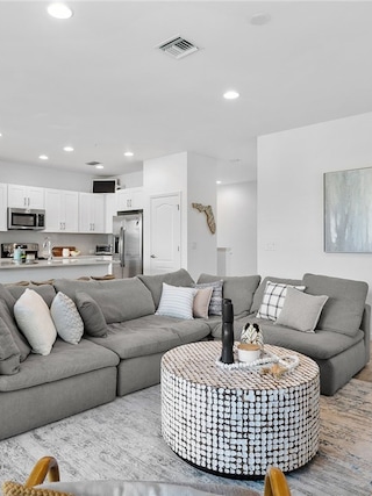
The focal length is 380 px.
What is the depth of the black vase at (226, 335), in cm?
224.8
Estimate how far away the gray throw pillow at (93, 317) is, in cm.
306.6
